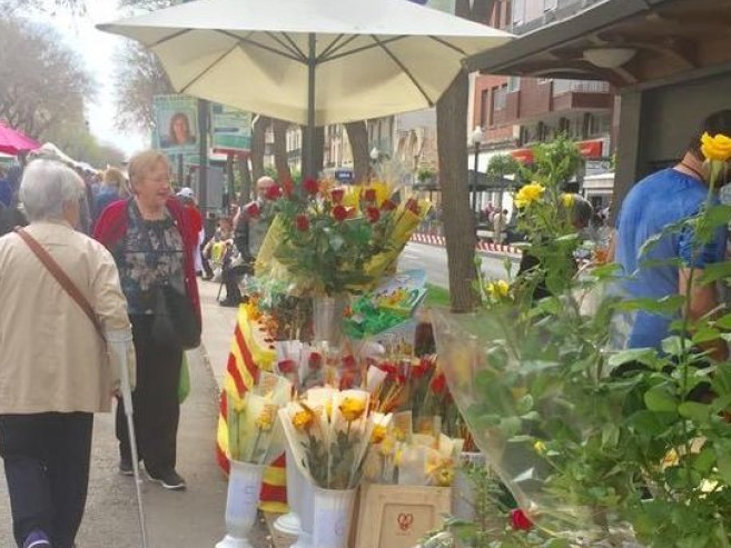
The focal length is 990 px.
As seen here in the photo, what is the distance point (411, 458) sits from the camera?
422cm

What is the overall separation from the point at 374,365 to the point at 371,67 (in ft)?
8.21

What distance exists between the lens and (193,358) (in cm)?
1013

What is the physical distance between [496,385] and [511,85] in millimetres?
39693

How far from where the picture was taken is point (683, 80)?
303 inches

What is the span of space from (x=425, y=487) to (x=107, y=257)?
1.65 meters

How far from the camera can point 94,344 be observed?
13.4 ft

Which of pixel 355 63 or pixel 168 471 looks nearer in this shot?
pixel 168 471

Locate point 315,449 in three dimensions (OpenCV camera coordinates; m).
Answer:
(-0.21, 0.74, 4.16)

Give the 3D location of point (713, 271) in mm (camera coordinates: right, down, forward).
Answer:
(539, -3, 1529)

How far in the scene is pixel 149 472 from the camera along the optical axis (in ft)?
18.4

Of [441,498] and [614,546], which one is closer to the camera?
[614,546]

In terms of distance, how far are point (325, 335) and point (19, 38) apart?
44868 millimetres

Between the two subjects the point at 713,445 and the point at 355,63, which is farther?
the point at 355,63

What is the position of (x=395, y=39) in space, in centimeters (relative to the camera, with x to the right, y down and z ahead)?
(18, -144, 605)

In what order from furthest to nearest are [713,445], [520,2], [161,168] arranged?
1. [520,2]
2. [161,168]
3. [713,445]

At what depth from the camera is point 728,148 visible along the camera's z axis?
1533 millimetres

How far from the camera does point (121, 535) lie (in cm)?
480

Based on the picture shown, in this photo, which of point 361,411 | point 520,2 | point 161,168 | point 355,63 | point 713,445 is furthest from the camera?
point 520,2

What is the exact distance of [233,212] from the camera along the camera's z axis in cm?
2360

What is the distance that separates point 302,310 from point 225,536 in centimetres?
144

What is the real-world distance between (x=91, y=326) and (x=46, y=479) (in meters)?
0.71

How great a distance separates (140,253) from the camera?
5.27 metres
